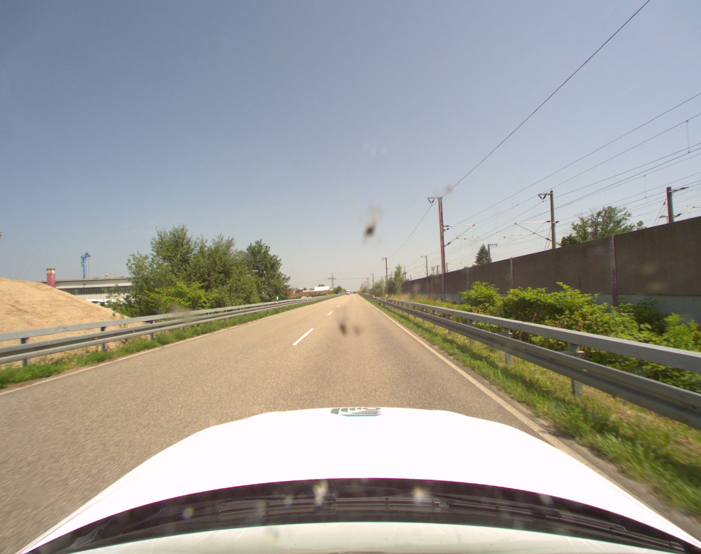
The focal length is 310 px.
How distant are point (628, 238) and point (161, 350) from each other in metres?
15.9

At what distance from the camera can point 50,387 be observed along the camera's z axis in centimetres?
531

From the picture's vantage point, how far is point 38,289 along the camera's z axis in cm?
1165

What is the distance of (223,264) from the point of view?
909 inches

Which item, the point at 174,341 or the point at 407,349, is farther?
the point at 174,341

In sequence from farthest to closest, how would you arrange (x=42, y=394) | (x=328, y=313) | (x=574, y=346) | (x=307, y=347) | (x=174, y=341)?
1. (x=328, y=313)
2. (x=174, y=341)
3. (x=307, y=347)
4. (x=42, y=394)
5. (x=574, y=346)

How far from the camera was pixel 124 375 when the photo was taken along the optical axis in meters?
6.00

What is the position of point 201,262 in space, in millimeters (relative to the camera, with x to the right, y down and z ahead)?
(-10016, -964, 20855)

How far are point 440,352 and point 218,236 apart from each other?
2135 centimetres

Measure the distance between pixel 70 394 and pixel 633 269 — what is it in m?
15.8

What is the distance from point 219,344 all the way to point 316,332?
376 centimetres

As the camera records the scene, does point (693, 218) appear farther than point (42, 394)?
Yes

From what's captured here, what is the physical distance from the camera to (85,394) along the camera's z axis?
494cm

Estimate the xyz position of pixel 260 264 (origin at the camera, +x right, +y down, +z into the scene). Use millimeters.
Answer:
(-10652, -1398, 36509)

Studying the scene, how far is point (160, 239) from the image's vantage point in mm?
21158

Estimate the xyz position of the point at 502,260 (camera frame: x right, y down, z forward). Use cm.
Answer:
(1006, -108, 2055)

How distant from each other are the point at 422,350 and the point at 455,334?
2898 millimetres

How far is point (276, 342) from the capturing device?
972 centimetres

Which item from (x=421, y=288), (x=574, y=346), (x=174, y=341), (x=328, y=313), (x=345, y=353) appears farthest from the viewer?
(x=421, y=288)

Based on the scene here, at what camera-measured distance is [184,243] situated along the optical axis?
848 inches

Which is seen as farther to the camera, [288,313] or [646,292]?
[288,313]

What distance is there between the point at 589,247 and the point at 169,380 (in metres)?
15.5

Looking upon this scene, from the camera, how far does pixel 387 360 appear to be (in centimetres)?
677
